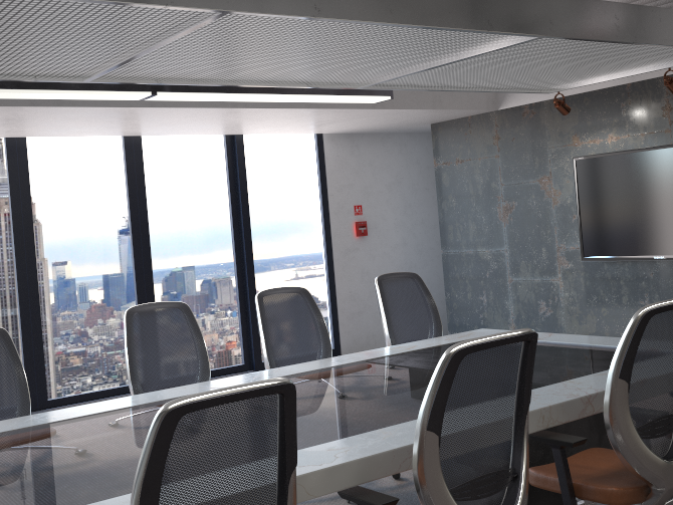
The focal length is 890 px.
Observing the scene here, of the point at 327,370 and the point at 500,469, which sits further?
the point at 327,370

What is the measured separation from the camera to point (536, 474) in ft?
12.0

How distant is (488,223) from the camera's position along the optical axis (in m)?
9.27

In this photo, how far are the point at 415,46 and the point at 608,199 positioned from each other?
4.40 m

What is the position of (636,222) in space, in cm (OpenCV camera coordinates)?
(257, -26, 773)

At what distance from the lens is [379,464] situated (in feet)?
10.0

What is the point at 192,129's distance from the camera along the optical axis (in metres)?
8.36

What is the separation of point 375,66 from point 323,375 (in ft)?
5.32

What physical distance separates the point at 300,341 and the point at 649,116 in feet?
13.1

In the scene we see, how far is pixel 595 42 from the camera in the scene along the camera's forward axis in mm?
4362

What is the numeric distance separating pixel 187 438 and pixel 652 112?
642cm

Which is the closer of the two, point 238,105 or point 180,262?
point 238,105

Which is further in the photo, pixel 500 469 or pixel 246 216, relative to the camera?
pixel 246 216

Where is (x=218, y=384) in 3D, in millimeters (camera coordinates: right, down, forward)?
(-620, 689, 4679)

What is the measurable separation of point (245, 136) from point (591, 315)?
3.95 meters

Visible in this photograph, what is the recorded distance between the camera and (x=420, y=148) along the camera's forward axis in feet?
35.7

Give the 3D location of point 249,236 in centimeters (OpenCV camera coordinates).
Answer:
(-92, -17, 943)

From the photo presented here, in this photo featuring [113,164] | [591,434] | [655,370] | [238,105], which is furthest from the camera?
[113,164]

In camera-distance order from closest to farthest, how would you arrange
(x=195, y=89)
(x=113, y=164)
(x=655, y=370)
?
(x=655, y=370) < (x=195, y=89) < (x=113, y=164)

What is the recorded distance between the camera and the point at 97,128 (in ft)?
25.2

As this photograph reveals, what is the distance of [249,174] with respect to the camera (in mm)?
9465

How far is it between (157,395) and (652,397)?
235cm

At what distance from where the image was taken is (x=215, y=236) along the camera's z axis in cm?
927
